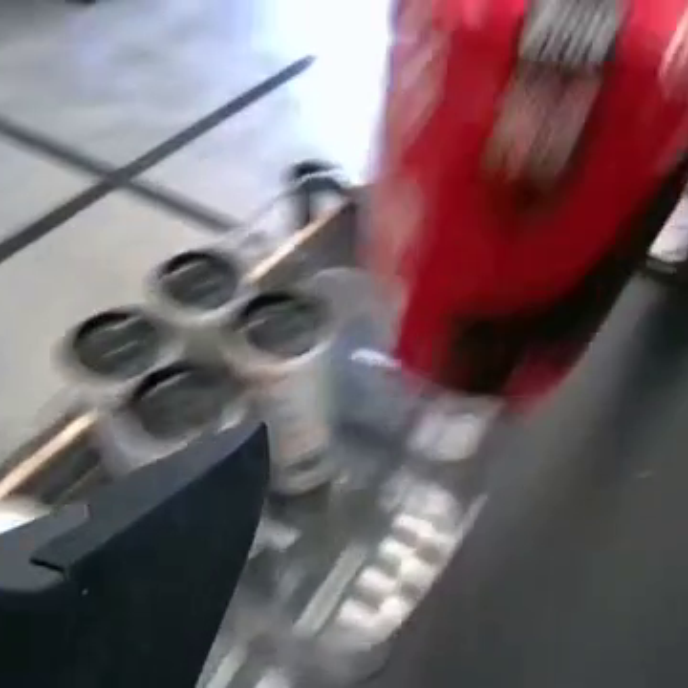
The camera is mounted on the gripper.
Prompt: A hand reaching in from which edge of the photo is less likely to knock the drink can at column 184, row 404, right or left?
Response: right

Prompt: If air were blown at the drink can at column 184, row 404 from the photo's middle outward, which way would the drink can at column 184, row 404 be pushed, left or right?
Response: left

